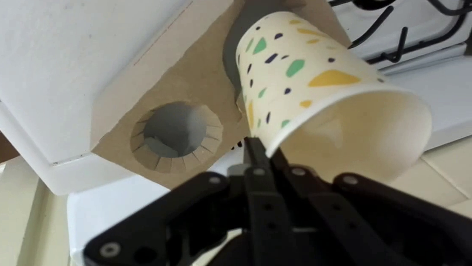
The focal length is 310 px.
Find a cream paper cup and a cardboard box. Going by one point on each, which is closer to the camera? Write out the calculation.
Cream paper cup: pixel (297, 79), depth: about 15.7 cm
Cardboard box: pixel (204, 79), depth: about 24.9 cm
Compare the depths: 15.7 < 24.9
Answer: cream paper cup
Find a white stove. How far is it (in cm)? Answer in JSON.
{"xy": [425, 30], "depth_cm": 42.4}
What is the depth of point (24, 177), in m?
0.59
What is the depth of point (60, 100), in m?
0.32
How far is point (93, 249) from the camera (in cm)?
8.4
